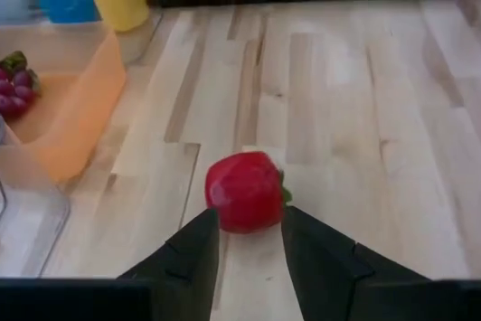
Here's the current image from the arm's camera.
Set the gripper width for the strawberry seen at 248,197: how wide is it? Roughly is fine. I'd say 6 centimetres.
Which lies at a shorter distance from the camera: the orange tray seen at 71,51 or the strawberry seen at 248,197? The strawberry is closer to the camera.
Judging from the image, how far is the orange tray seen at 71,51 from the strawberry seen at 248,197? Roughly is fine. I'd say 32 centimetres.
